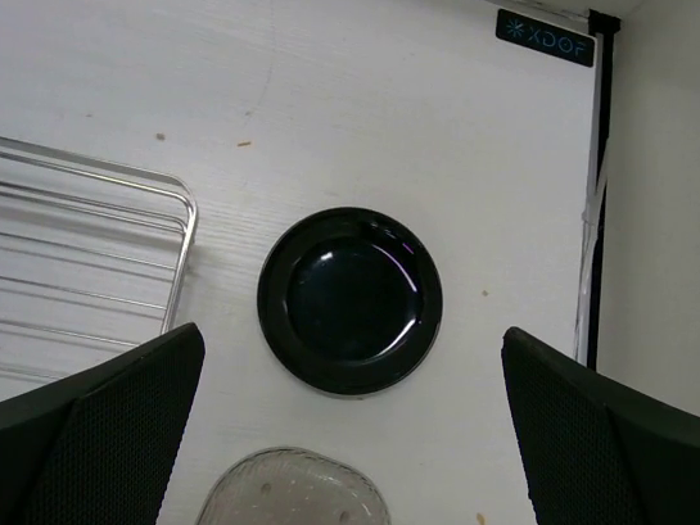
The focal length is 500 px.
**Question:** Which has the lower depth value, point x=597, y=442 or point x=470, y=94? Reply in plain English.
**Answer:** It looks like point x=597, y=442 is nearer.

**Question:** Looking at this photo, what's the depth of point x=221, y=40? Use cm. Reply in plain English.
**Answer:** Maybe 44.2 cm.

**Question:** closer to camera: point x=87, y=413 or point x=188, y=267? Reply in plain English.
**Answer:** Point x=87, y=413 is nearer.

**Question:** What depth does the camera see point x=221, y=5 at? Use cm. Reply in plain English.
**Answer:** The depth is 44.8 cm.

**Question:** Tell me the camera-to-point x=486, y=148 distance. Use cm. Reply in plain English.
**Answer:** 47.0 cm from the camera.

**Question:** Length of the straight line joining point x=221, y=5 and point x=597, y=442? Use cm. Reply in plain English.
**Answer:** Around 47.1 cm, point to point.

